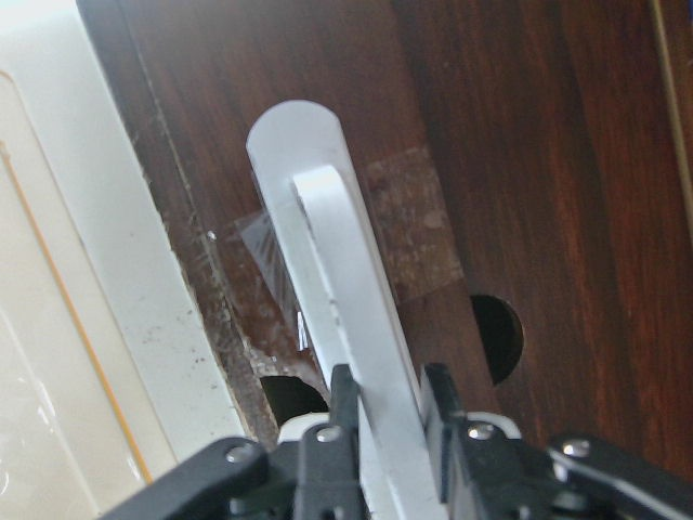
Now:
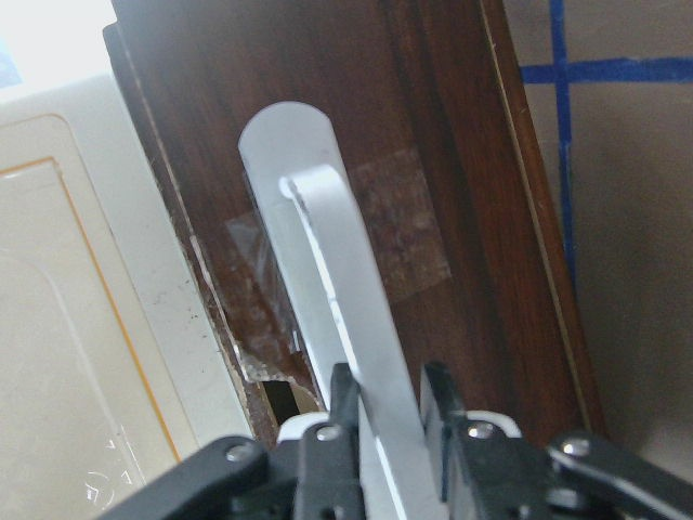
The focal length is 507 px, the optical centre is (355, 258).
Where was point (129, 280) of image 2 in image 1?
[109, 309]
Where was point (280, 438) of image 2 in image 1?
moved
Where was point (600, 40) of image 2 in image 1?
out of view
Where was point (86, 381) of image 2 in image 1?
[54, 445]
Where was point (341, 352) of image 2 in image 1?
moved
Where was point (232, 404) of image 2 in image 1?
hidden
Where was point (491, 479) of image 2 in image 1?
on the gripper
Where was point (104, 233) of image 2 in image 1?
[72, 244]
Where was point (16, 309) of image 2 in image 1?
out of view
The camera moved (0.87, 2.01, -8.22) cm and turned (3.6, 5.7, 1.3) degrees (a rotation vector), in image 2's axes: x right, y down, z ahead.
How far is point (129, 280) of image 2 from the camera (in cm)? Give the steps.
In image 1: (109, 309)
Lens distortion: small
With the camera's turn undone = (109, 309) rotated by (-3.6, -5.7, -1.3) degrees = (42, 352)
Disparity in x = 42 - 129 = -87 px
Pixels from centre = 42 - 355 = -313 px
Depth = (focal length * move right - pixels from centre * move ahead) / disparity = (507 * 0.87 - (-313) * (-8.22)) / (-87) = (441.09 - 2572.86) / (-87) = -2131.77 / (-87) = 24.5 cm
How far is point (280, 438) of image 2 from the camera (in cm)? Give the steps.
In image 1: it moved, so can't triangulate
Depth by eye ~ 13.7 cm
